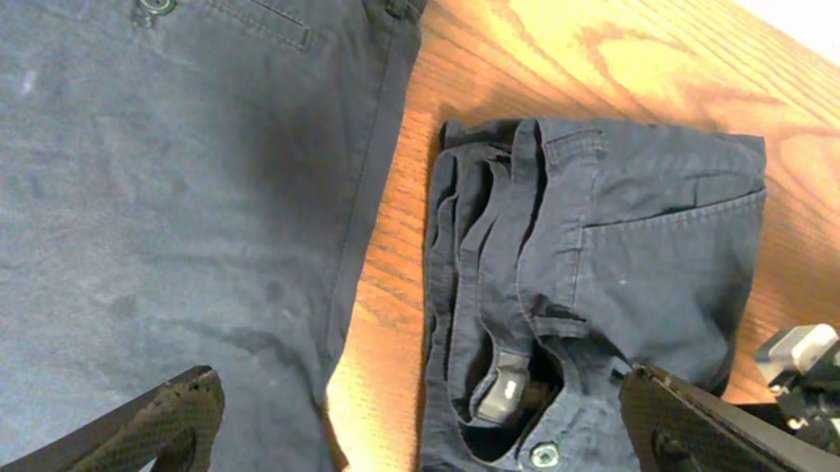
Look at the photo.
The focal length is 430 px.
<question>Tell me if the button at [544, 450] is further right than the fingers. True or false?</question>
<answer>True.</answer>
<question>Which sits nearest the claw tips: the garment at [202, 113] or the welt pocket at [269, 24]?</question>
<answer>The garment.</answer>
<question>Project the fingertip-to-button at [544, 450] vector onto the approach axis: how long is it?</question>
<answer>Approx. 9.1 centimeters.</answer>
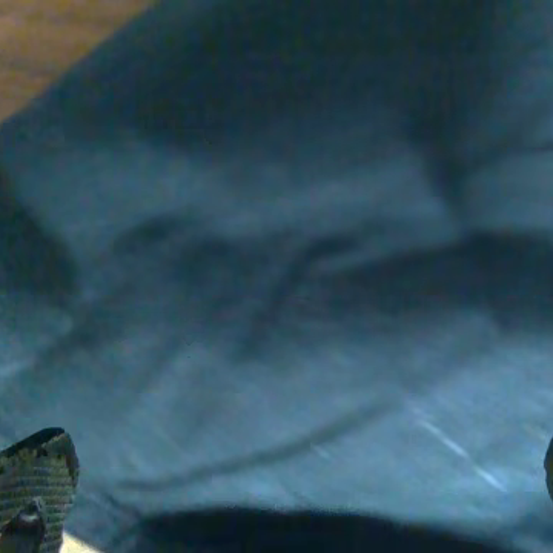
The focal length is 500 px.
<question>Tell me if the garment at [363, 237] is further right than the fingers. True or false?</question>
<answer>True.</answer>
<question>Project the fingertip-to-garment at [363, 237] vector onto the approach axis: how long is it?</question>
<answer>Approx. 5.1 centimeters.</answer>
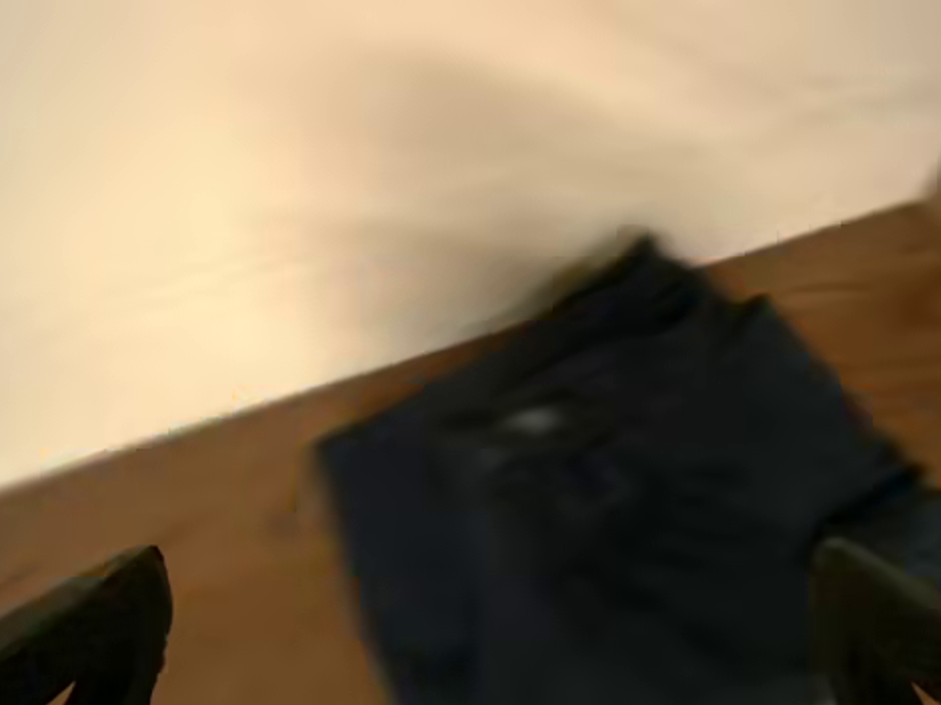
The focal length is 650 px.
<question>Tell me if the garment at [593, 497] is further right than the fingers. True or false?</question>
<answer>True.</answer>
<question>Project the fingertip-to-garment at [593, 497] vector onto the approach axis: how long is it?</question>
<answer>Approx. 23.2 centimeters.</answer>
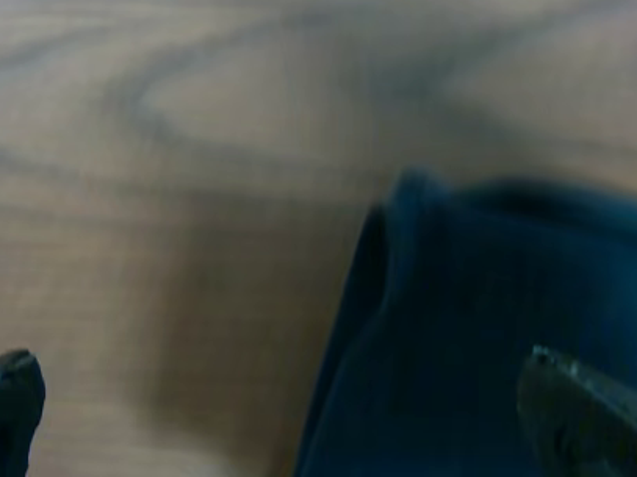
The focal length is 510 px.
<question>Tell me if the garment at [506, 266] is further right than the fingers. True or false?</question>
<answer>True.</answer>
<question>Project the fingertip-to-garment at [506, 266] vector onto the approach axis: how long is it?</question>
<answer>Approx. 6.4 centimeters.</answer>
